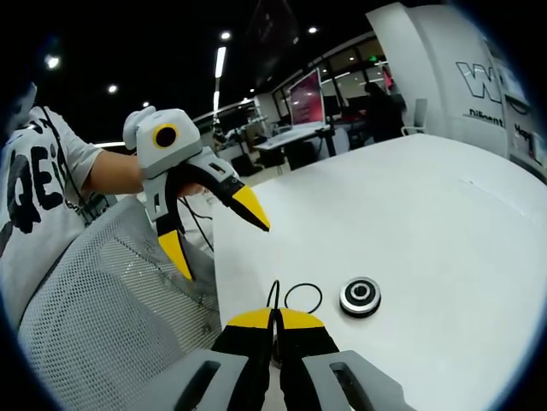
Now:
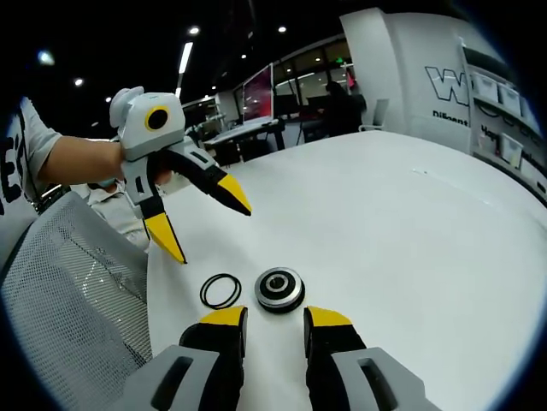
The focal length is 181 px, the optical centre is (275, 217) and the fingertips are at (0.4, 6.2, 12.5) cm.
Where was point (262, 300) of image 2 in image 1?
[345, 305]
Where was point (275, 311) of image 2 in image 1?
[356, 316]
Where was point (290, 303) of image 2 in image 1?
[370, 309]
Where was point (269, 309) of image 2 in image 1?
[351, 314]
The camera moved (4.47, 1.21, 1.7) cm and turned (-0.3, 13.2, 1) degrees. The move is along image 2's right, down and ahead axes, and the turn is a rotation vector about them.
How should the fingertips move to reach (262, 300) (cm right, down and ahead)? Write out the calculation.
Match in image 1: (345, 305)
Lens distortion: too large to triangulate
Depth by eye ≈ 13.9 cm
Right of the camera ≈ -1.0 cm
Down from the camera ≈ 6.8 cm
Offset = (right, down, depth) - fingertips = (-1.0, 6.8, 13.9) - (0.4, 6.2, 12.5) = (-1.4, 0.6, 1.4) cm
Between the fingers? maybe
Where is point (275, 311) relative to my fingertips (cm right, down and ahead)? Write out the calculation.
Match in image 1: (356, 316)
Lens distortion: too large to triangulate
Depth by eye ≈ 13.9 cm
Right of the camera ≈ 0.0 cm
Down from the camera ≈ 7.9 cm
Offset = (right, down, depth) - fingertips = (0.0, 7.9, 13.9) - (0.4, 6.2, 12.5) = (-0.4, 1.7, 1.4) cm
Between the fingers? maybe
